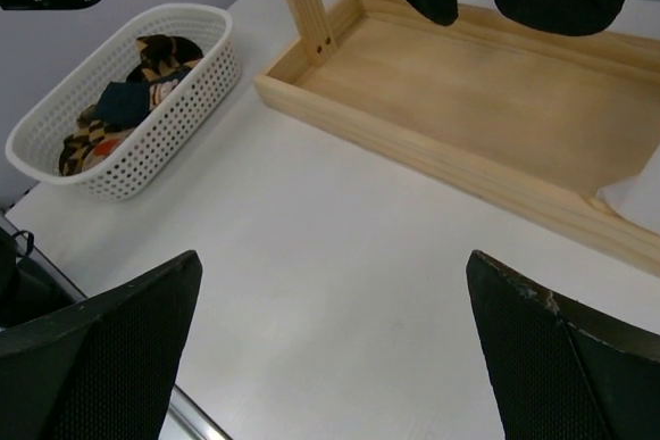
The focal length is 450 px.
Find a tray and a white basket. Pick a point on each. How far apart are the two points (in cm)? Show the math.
Tray: pixel (531, 119), depth: about 51.2 cm
White basket: pixel (33, 148), depth: about 65.3 cm
Difference across the image: about 67.7 cm
Depth difference = 65.3 - 51.2 = 14.1 cm
Straight-line distance = sqrt(difference across the image^2 + depth difference^2) = sqrt(67.7^2 + 14.1^2) = 69.2 cm
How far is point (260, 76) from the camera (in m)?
0.618
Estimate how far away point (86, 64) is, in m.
0.704
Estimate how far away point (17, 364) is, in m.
0.064
